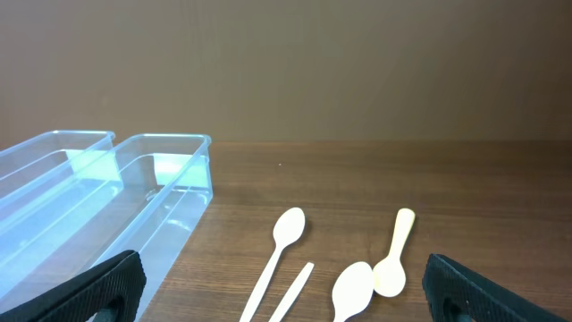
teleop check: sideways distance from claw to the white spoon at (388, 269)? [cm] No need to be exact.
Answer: Right 11 cm.
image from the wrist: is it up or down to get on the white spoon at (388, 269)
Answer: Down.
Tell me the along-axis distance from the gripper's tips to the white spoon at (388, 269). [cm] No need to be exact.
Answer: 16 cm.
